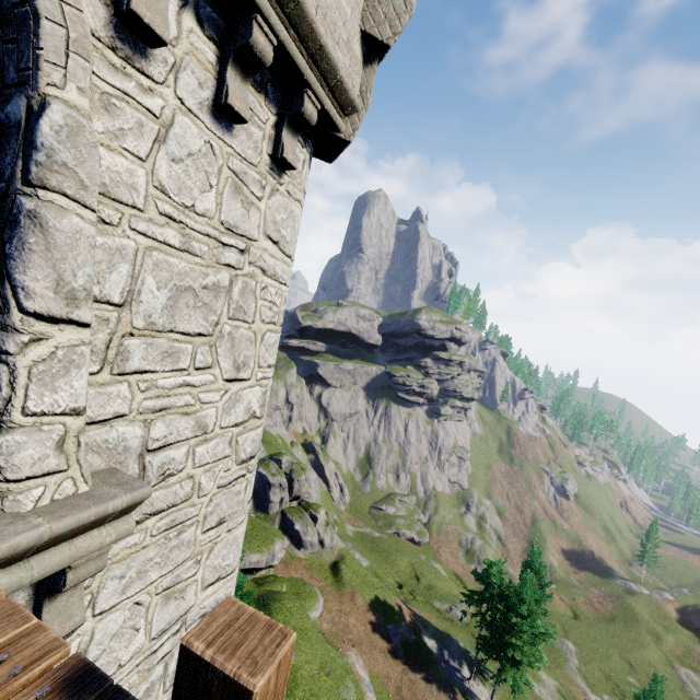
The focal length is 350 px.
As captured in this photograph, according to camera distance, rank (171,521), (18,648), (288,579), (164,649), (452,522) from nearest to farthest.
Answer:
(18,648) < (171,521) < (164,649) < (288,579) < (452,522)

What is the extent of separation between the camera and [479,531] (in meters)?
72.7

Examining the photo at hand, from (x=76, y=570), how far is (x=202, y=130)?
402 cm

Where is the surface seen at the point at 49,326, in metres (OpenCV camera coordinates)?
(-2.06, -0.16, 2.41)

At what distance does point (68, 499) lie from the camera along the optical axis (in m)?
2.64

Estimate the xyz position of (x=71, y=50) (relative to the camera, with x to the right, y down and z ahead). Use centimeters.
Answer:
(-185, -198, 232)

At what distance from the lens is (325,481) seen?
6419 cm

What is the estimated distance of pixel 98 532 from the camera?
2.86 meters

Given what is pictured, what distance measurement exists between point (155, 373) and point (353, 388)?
3026 inches

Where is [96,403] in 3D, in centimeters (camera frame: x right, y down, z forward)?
(-218, 46, 301)

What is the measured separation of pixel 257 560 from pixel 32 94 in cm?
3198

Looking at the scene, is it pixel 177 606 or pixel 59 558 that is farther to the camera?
pixel 177 606

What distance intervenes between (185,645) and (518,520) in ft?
301

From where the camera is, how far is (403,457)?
7688cm

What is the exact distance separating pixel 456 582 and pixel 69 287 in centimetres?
7012

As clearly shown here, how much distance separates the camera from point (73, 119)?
2.34m

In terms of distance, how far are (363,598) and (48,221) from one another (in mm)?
43351

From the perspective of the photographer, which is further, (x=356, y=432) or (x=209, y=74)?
(x=356, y=432)

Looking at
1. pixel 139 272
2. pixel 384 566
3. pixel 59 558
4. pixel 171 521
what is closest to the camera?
pixel 59 558

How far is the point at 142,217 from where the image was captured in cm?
306

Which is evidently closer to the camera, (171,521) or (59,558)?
(59,558)

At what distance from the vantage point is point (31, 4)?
214 cm

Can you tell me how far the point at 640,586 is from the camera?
222 feet
